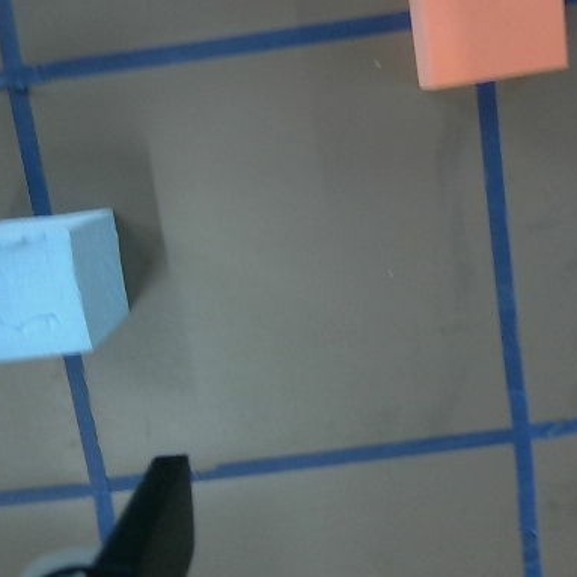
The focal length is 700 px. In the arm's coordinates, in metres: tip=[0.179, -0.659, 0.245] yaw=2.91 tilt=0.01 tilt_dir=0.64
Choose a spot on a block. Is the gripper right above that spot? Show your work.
Block: at (38, 282)
Where the gripper would land: (373, 263)
Gap right in the image ≈ -0.167 m
Gap up in the image ≈ 0.006 m (measured parallel to the ground, though from here the point appears below the landing spot)
Image right, in the arm's axes = (cos(yaw), sin(yaw)) = (cos(2.91), sin(2.91)) = (-0.973, 0.230)
Image up, in the arm's axes = (-sin(yaw), cos(yaw)) = (-0.230, -0.973)
Move = gap right · image right + gap up · image up = -0.167 · (-0.973, 0.230) + 0.006 · (-0.230, -0.973) = (0.161, -0.044) m
Target = tip + move = (0.179, -0.659) + (0.161, -0.044) = (0.340, -0.703) m
Length of the move = √(0.161² + (-0.044)²) = 0.167 m
Lined up (within 0.02 m)? 0.167 ≥ 0.02, so no
